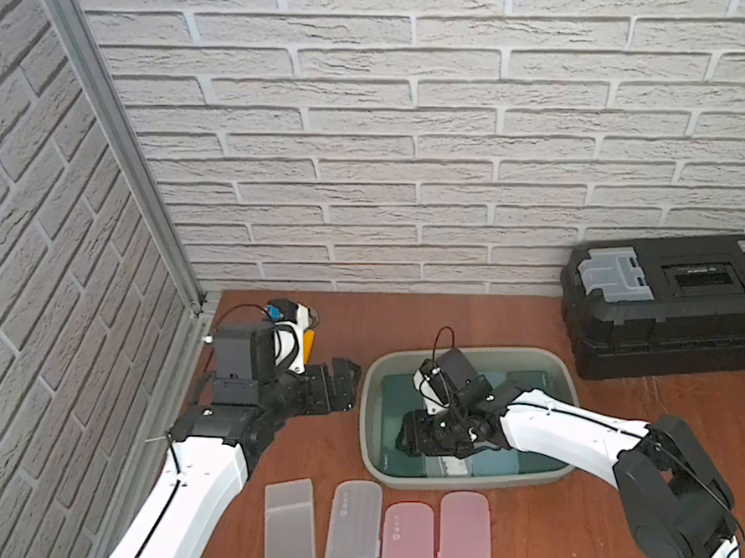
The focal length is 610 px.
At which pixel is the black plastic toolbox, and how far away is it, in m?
(644, 309), 0.986 m
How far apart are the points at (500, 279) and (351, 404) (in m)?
0.573
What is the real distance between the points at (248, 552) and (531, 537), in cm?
42.7
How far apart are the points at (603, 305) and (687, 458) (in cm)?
44.0
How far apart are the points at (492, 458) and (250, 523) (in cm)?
39.0
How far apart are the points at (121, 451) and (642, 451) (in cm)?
85.7
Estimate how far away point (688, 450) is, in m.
0.593
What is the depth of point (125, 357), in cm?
102.3
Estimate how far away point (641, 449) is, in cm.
60.1
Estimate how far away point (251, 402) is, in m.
0.636
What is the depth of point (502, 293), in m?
1.261
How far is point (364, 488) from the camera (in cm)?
96.3
